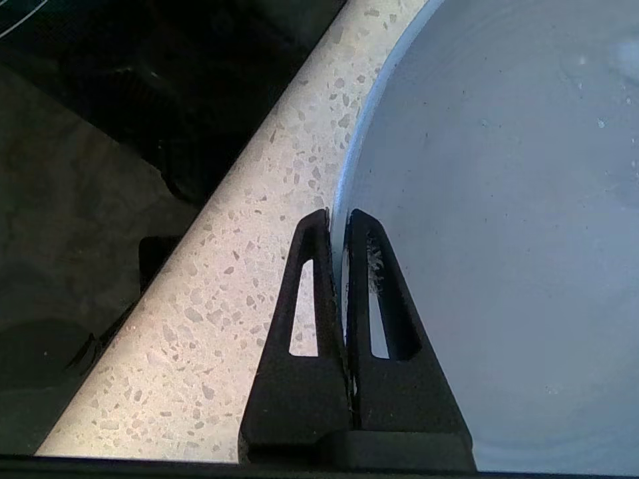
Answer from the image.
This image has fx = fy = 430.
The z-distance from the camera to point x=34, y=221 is 13.9cm.
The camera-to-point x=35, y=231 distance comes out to 13.9cm.
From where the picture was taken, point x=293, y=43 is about 13.7cm away.
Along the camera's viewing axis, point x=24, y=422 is 13.1cm out.
